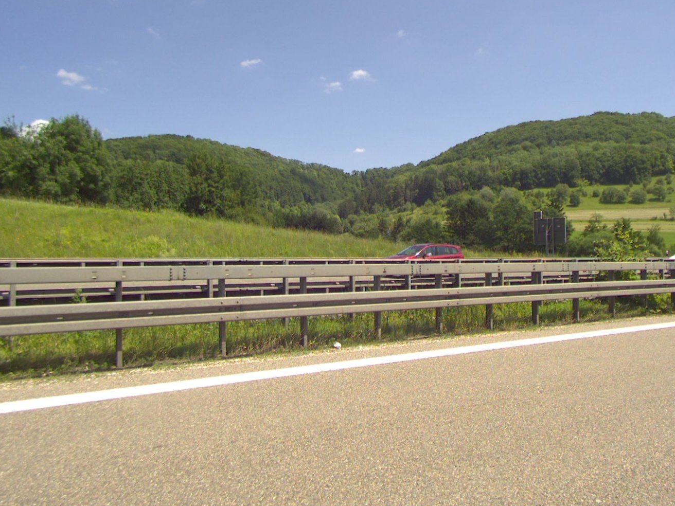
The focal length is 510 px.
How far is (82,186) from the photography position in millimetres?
52903

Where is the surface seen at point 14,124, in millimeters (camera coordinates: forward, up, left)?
(48675, 12062, 31595)

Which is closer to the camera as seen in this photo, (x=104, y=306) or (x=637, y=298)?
(x=104, y=306)

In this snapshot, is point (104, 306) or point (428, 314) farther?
point (428, 314)

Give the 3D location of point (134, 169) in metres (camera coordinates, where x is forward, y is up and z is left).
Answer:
(56.58, 9.06, 22.95)

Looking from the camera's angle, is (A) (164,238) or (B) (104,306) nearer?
(B) (104,306)

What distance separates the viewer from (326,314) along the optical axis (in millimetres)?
8970

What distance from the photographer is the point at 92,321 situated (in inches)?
231

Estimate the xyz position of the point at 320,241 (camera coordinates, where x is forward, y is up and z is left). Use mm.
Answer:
(33045, 733, 1148)

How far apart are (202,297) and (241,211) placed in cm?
6324

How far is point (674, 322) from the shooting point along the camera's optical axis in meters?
9.88

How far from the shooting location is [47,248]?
81.3 feet

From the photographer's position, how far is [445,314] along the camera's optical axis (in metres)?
9.41

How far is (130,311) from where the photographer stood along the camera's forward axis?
243 inches

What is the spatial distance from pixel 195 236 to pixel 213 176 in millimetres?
35461

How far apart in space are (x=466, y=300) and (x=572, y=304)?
3.64 m

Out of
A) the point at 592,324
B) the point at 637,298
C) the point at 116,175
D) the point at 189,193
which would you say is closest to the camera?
the point at 592,324

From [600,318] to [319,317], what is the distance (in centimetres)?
584

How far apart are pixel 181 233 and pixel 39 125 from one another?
3024cm

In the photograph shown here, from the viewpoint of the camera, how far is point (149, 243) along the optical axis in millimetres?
27297

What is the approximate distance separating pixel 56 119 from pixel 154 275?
5801 centimetres

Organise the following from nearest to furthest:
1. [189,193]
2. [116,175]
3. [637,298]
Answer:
[637,298] < [116,175] < [189,193]

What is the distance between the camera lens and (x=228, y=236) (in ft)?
101
